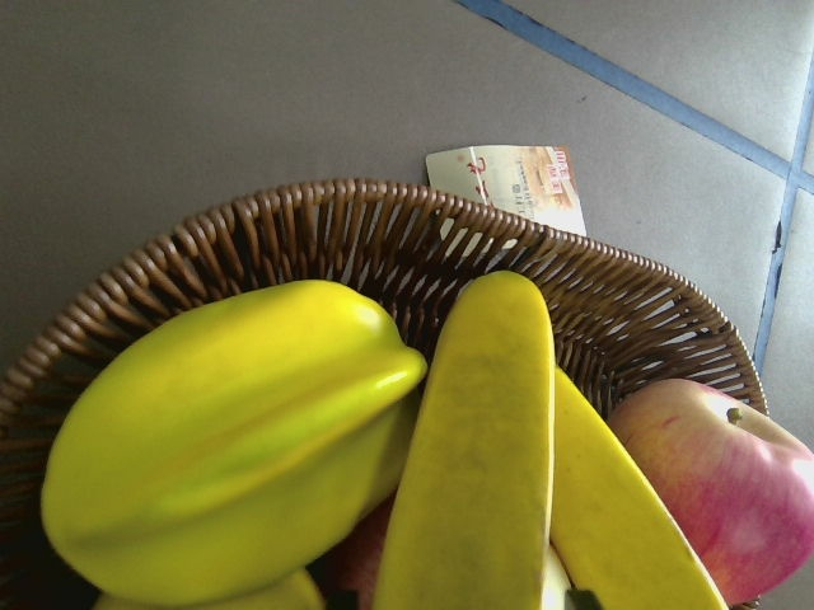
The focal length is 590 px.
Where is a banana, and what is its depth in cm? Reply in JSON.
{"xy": [483, 458], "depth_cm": 13.7}
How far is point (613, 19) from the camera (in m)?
0.267
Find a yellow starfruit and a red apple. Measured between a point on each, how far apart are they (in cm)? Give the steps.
Yellow starfruit: at (228, 431), depth ≈ 13.1 cm
Red apple: at (714, 470), depth ≈ 20.2 cm
Offset across the image ≈ 14.8 cm
Depth offset = 20.2 − 13.1 = 7.1 cm
Total distance = √(offset across the image² + depth offset²) = √(14.8² + 7.1²) = 16.4 cm
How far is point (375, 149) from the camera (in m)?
0.219
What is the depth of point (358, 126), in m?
0.216
